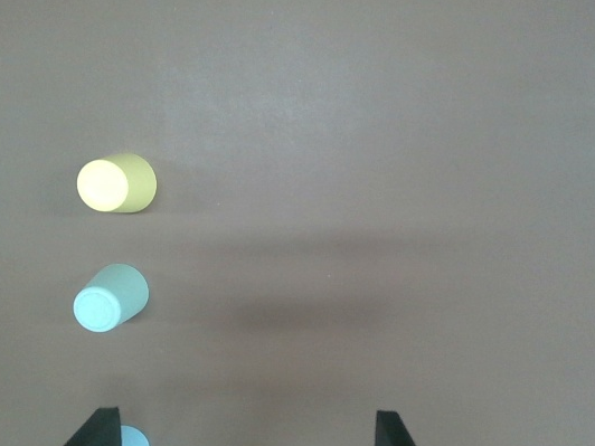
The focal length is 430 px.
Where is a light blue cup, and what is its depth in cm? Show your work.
Location: (115, 295)
Endpoints: (84, 326), (139, 272)
Apparent size = √((139 - 84)² + (326 - 272)²) = 77 px
Actual size ≈ 9.9 cm
Distance = focal length · actual size / apparent size = 430 · 9.9 / 77 = 55.3 cm
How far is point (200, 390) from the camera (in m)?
0.62
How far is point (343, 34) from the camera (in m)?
0.52
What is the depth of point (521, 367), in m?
0.61
